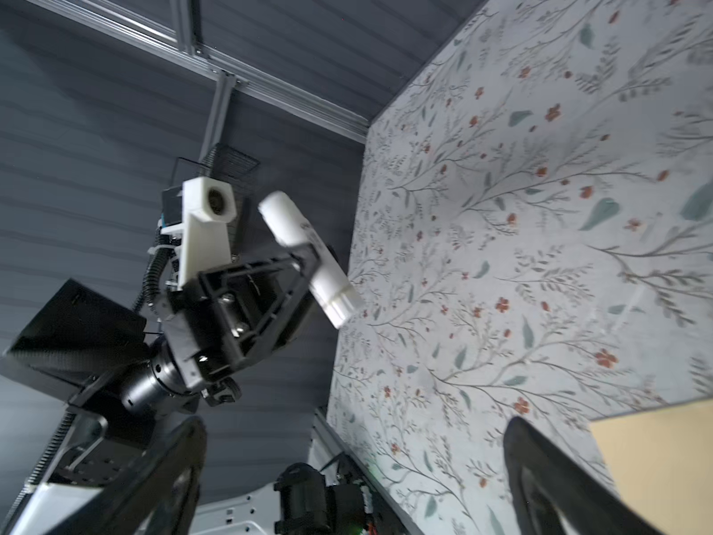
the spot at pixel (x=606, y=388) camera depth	24 cm
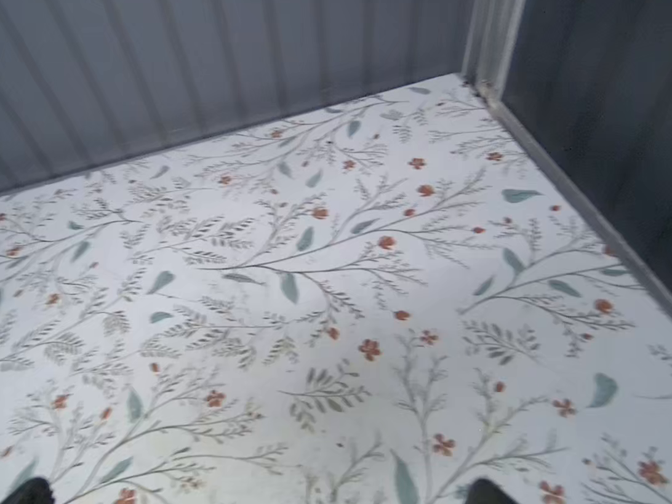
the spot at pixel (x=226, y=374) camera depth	32 cm
